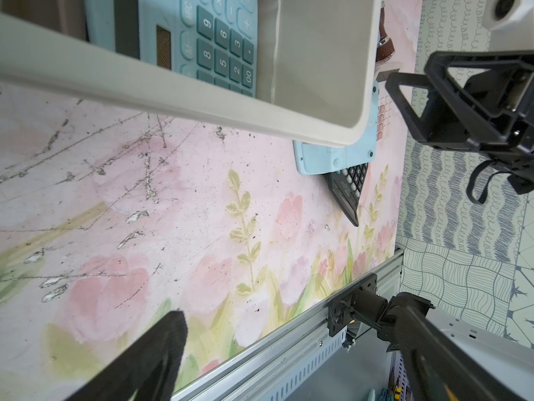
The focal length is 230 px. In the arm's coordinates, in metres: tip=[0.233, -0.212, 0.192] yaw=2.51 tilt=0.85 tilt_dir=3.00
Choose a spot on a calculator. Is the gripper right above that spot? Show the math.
Calculator: pixel (196, 38)
Spot straight below the gripper: (162, 236)
Error right in the image ≈ 0.017 m
Error up in the image ≈ 0.155 m
Image right, in the arm's axes = (cos(yaw), sin(yaw)) = (cos(2.51), sin(2.51)) = (-0.807, 0.590)
Image up, in the arm's axes = (-sin(yaw), cos(yaw)) = (-0.590, -0.807)
Move = error right * image right + error up * image up = 0.017 * (-0.807, 0.590) + 0.155 * (-0.590, -0.807) = (-0.105, -0.115) m
Goal = tip + move = (0.233, -0.212) + (-0.105, -0.115) = (0.128, -0.327) m
Length of the move = sqrt((-0.105)^2 + (-0.115)^2) = 0.156 m
Lined up (within 0.02 m)? 0.156 >= 0.02, so no
